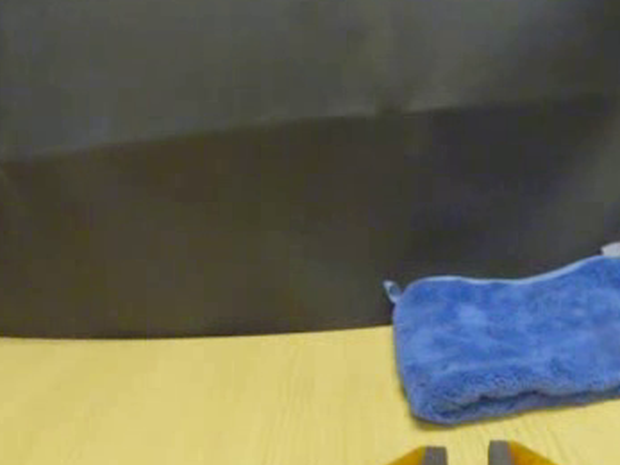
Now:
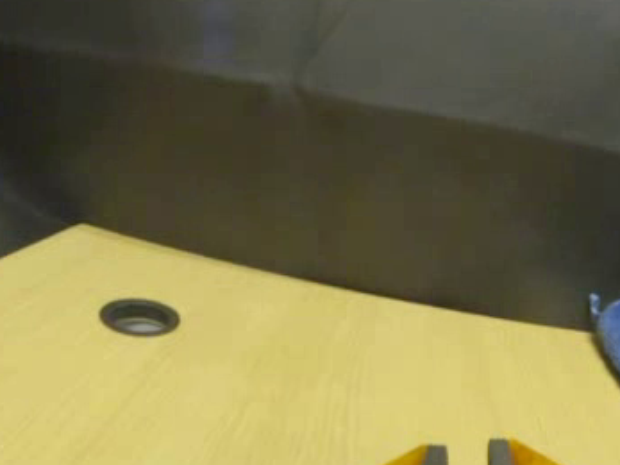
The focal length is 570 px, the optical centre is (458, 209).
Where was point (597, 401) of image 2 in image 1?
[368, 416]
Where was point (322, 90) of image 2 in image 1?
[27, 152]
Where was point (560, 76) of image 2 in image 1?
[240, 56]
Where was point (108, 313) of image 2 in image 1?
out of view
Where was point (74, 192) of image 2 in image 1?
out of view
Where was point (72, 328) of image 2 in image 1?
out of view
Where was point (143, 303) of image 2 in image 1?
out of view
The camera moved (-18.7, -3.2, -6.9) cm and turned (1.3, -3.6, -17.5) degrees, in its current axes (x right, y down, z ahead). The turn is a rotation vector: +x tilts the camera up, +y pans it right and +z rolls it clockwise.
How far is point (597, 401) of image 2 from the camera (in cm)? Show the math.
In image 1: (368, 416)
Lens distortion: too large to triangulate
Estimated depth ≈ 41.0 cm
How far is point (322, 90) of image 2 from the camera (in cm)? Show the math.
In image 1: (27, 152)
Lens distortion: too large to triangulate
Estimated depth ≈ 46.9 cm
